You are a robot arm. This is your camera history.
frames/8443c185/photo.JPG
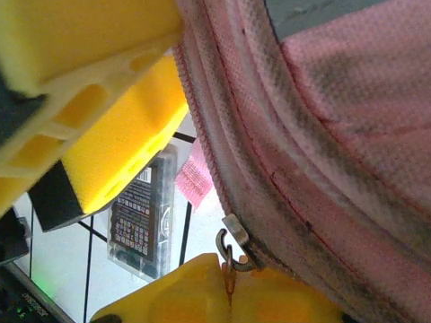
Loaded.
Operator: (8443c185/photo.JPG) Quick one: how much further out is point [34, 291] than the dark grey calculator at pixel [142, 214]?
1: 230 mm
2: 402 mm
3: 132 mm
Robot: 3
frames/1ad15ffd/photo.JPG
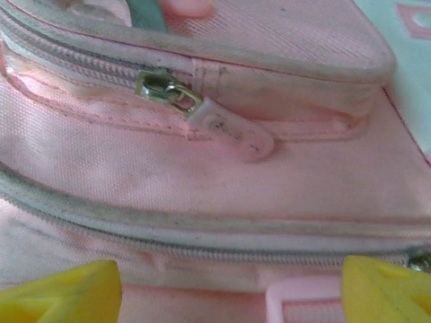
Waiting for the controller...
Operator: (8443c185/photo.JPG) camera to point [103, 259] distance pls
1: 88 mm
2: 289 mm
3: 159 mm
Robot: 2
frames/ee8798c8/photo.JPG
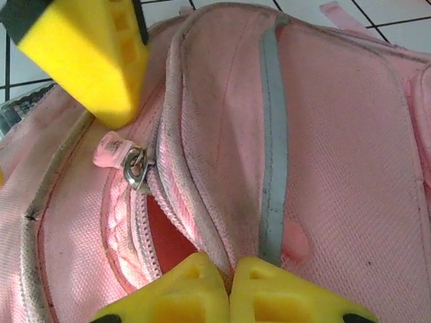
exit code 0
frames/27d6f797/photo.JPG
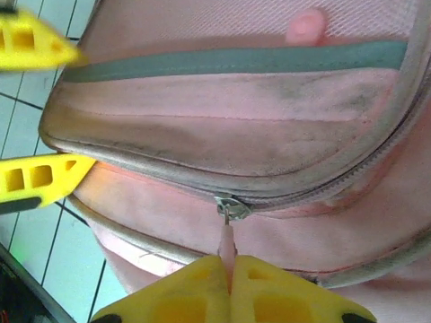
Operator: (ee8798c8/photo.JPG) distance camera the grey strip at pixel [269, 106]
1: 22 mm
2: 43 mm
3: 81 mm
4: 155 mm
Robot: 4
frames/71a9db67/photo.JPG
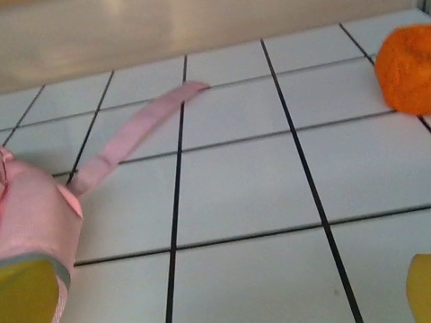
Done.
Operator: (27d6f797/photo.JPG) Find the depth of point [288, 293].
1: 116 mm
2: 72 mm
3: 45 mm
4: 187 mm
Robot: 2
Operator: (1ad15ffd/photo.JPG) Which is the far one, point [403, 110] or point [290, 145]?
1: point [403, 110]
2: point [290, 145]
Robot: 1
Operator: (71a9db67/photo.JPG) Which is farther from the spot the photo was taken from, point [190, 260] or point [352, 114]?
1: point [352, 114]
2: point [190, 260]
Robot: 1
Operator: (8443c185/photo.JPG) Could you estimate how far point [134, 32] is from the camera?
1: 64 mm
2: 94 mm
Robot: 1
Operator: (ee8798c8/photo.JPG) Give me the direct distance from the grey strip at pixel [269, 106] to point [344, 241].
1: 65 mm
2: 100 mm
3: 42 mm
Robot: 1
